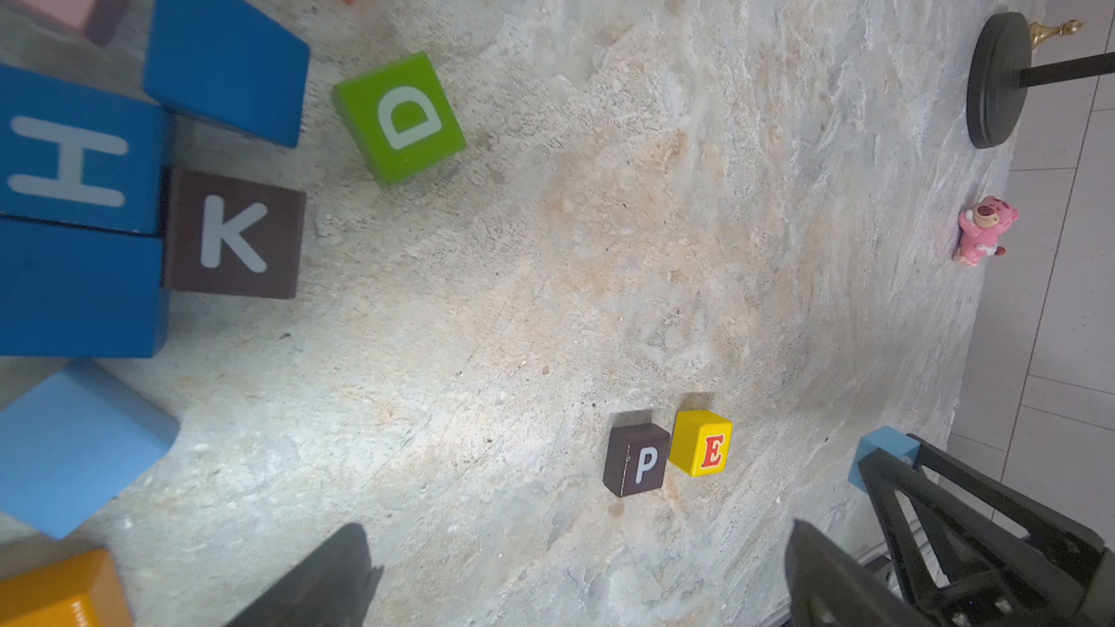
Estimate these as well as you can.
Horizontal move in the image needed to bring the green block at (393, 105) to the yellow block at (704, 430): right.
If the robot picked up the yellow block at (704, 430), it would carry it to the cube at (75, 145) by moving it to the left in the frame.
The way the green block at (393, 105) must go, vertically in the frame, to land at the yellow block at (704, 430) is down.
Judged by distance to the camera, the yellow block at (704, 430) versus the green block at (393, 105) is farther.
